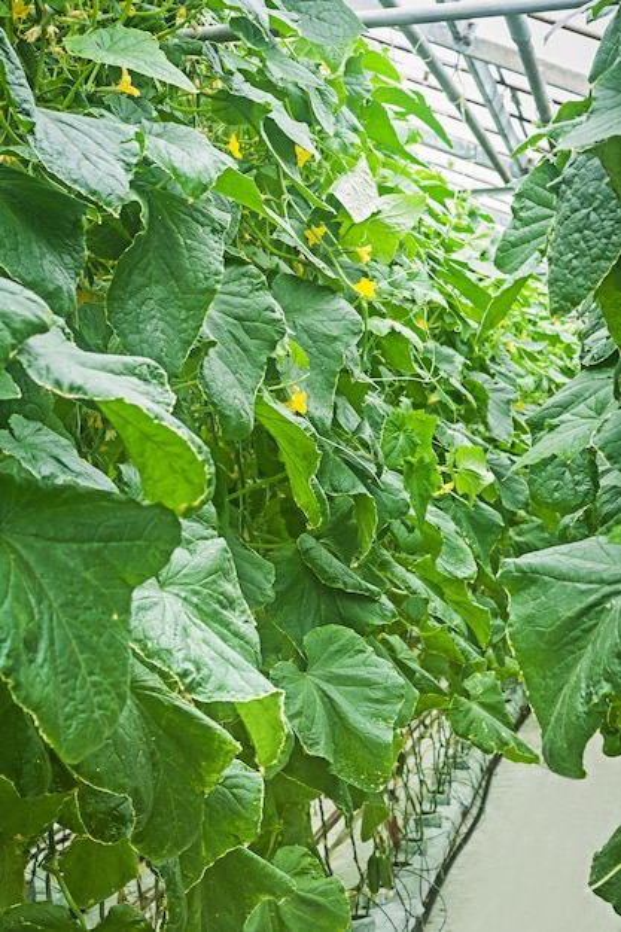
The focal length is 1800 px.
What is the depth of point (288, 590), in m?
2.369
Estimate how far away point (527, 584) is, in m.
2.146
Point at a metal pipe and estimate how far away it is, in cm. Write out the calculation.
Pixel: (530, 66)
Opposite edges: (514, 17), (548, 122)
Apparent span = √((548 - 514)² + (122 - 17)²) = 110 px
Actual span ≈ 27.6 cm
Depth = focal length × actual span / apparent span = 1800 × 27.6 / 110 = 451.6 cm
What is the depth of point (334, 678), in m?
2.308
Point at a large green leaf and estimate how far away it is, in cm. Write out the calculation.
Pixel: (161, 764)
Opposite edges: (152, 673), (167, 856)
Apparent span = √((167 - 152)² + (856 - 673)²) = 184 px
Actual span ≈ 20.5 cm
Depth = focal length × actual span / apparent span = 1800 × 20.5 / 184 = 200.5 cm
